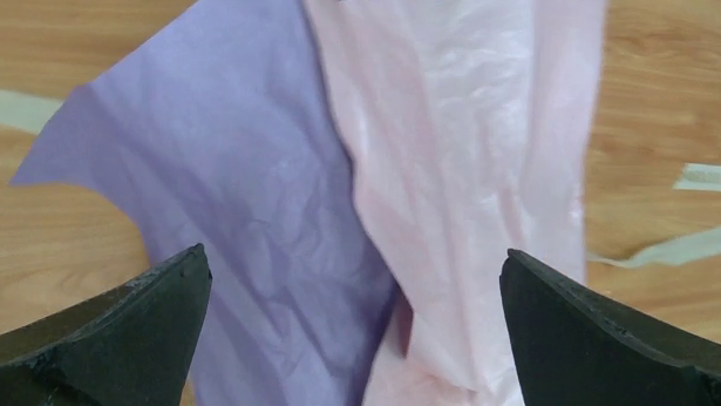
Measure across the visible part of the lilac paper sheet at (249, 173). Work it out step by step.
Actual span ~ 22.5 cm
Edge pixels: (153, 37), (374, 350)
Span in the image = sqrt((374 - 153)**2 + (350 - 37)**2) = 383 px
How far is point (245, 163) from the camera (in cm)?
27.6
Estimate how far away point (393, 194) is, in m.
0.29
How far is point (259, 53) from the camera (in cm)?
28.9
